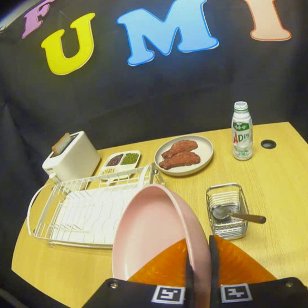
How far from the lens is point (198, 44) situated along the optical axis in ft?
1.743

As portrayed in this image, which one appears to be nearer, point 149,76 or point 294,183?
point 294,183

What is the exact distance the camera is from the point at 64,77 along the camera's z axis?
2.297ft

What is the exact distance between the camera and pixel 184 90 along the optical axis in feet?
2.161

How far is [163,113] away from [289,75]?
1.804 feet

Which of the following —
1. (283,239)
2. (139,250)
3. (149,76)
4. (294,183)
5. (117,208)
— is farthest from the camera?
(149,76)

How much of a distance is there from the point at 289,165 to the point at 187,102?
0.460 m

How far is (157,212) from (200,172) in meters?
0.349

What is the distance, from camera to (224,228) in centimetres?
31.7

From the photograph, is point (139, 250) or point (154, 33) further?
point (154, 33)

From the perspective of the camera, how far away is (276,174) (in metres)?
0.415

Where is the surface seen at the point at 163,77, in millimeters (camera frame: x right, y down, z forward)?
(18, -334, 643)

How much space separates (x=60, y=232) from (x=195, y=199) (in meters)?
0.460

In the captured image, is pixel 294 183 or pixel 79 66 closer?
pixel 294 183

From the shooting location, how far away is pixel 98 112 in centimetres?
78.7

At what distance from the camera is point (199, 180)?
0.508 m

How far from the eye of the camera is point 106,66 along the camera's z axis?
651mm

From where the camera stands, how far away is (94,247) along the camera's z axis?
40.9 centimetres

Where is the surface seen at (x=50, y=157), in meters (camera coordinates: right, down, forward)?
(-0.397, 0.007, 0.610)

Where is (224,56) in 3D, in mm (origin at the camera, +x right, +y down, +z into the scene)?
(223, -412, 538)

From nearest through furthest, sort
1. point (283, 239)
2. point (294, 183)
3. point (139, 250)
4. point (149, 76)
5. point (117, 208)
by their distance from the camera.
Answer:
point (139, 250), point (283, 239), point (294, 183), point (117, 208), point (149, 76)

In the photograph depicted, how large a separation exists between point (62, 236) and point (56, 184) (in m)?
0.213

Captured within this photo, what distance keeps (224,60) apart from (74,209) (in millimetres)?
785
